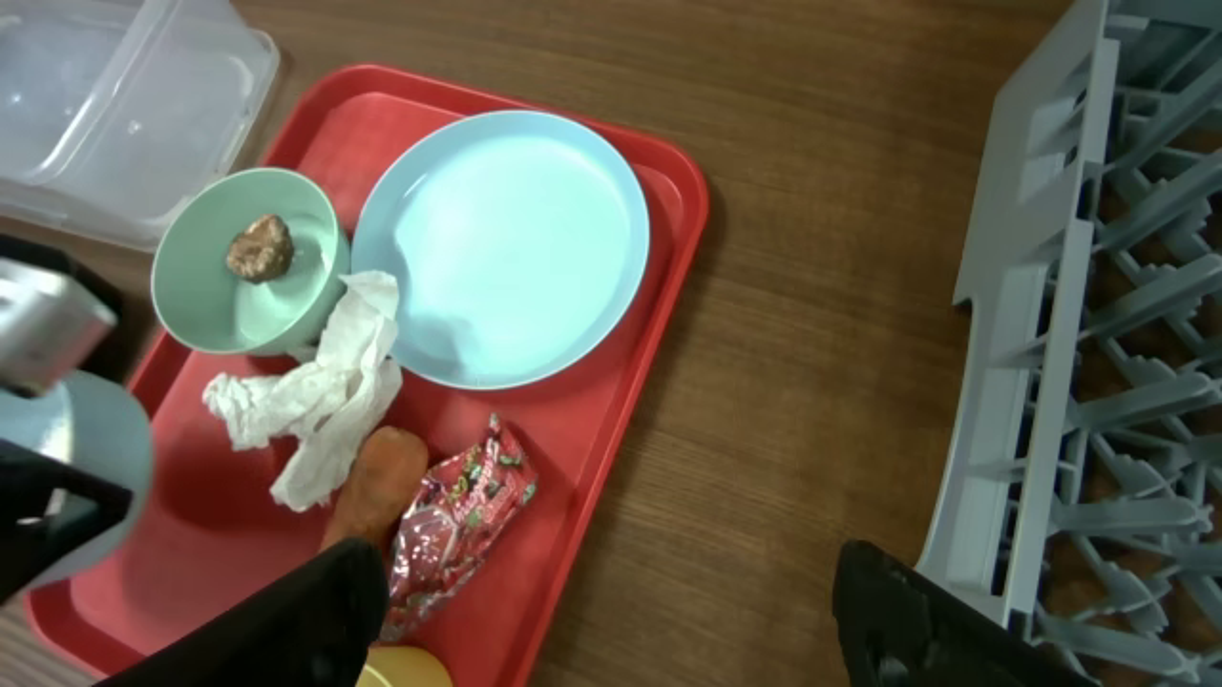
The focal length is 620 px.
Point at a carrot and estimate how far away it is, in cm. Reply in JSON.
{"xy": [379, 489], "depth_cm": 32.3}
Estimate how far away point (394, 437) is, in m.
0.331
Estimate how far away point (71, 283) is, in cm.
23.1
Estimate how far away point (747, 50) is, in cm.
42.3
